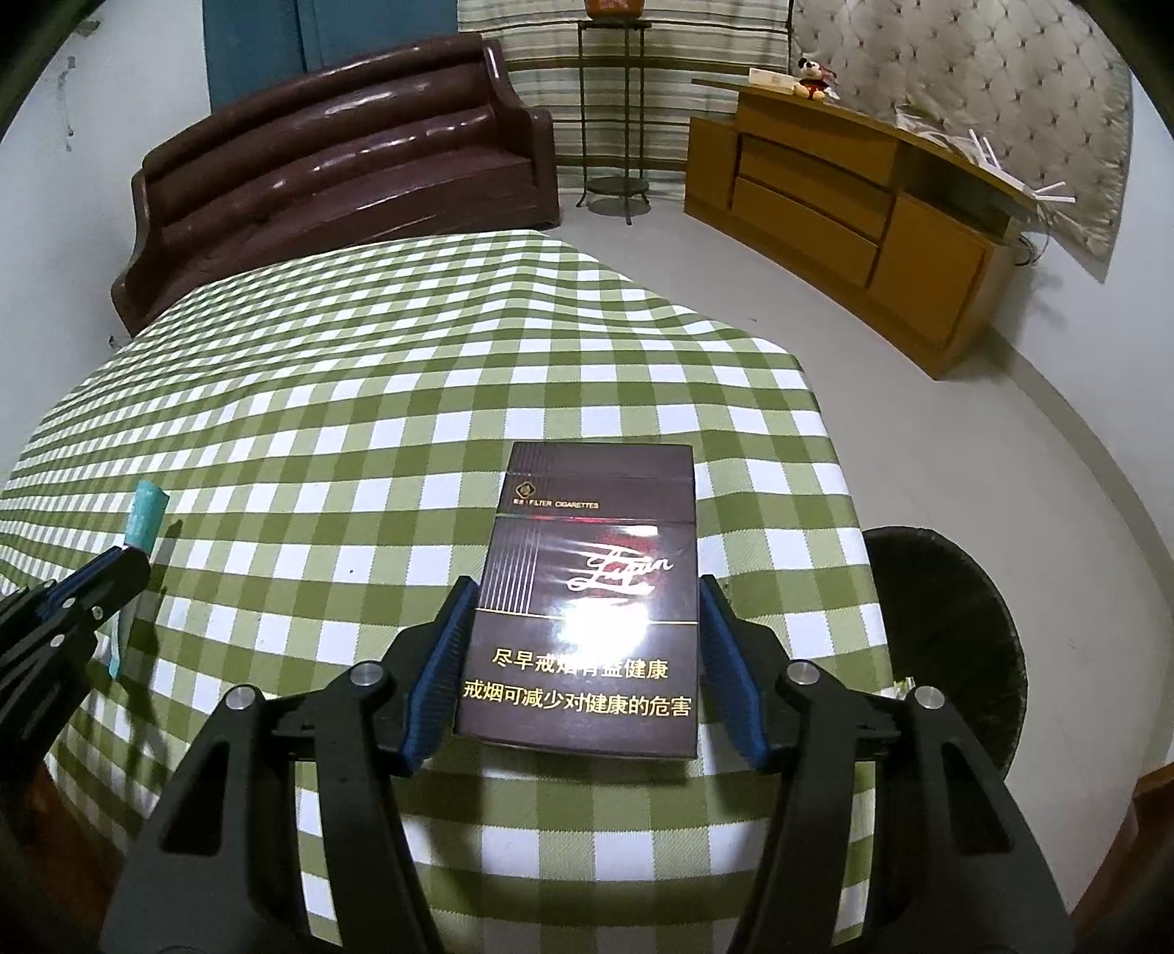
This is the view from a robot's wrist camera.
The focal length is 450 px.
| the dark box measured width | 53 millimetres |
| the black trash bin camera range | 243 millimetres |
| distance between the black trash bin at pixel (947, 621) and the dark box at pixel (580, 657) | 314 millimetres |
